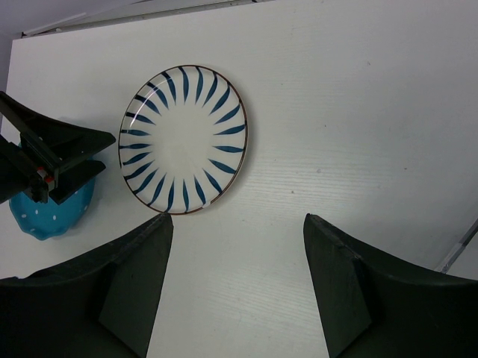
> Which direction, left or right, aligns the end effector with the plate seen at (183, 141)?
With the gripper as reference, the plate seen at (183, 141) sits to the left.
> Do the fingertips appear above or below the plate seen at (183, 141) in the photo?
In the photo, the fingertips are below the plate seen at (183, 141).
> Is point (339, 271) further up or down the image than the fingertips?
In the image, point (339, 271) appears further down.
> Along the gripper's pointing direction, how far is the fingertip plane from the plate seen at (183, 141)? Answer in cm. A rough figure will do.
Along the gripper's pointing direction, the plate seen at (183, 141) lies ahead of the fingertips by 22 cm.
